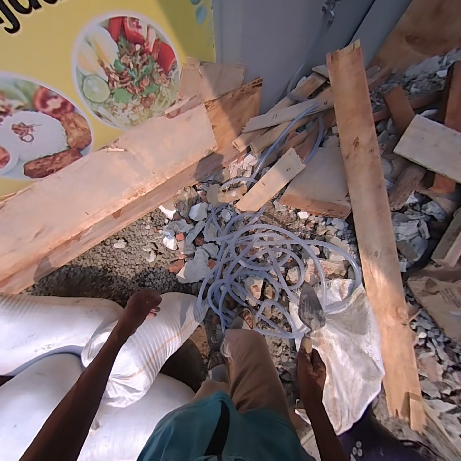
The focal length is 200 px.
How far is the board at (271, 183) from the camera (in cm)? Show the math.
Edges: (297, 153), (239, 211)
Physical size ≈ 42.1 cm
Size in the image = √((297 - 239)² + (211 - 153)²) = 82 px
Distance = focal length · physical size / size in the image = 200 · 42.1 / 82 = 102.7 cm
